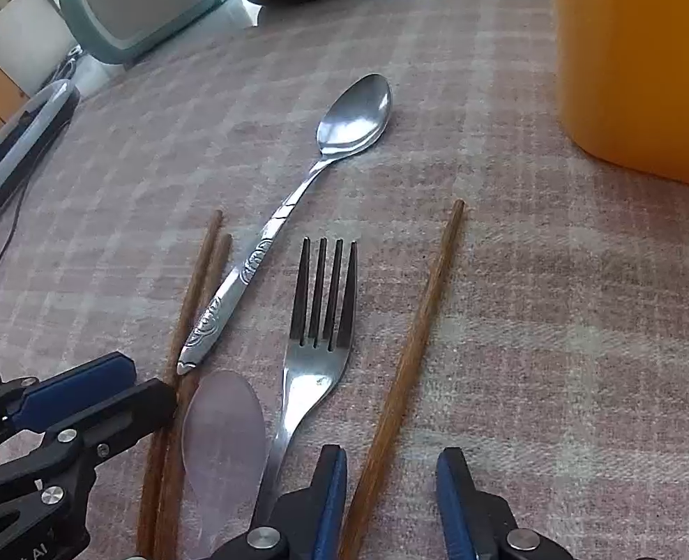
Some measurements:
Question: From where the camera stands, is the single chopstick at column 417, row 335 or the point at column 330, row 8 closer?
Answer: The single chopstick at column 417, row 335.

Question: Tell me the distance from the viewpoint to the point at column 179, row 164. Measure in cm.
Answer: About 24.1 cm.

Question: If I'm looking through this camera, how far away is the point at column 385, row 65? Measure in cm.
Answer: About 22.9 cm.

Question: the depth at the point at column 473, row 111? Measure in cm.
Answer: About 18.9 cm.

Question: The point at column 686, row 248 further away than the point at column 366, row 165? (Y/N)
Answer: N.

